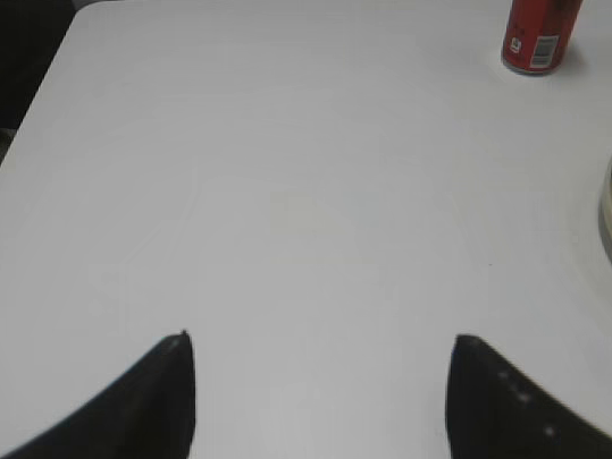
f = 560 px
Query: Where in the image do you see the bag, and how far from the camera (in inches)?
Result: No bag in this image.
Query: Estimate, in the real 3D scene, the distance from point (206, 298) to point (93, 152). I need it in inches.
Result: 7.8 inches.
Query: I'm trying to figure out if point (80, 30) or point (27, 68) is closer to the camera. Which?
Result: Point (80, 30).
Query: Locate the red drink can with one point.
Result: (542, 22)
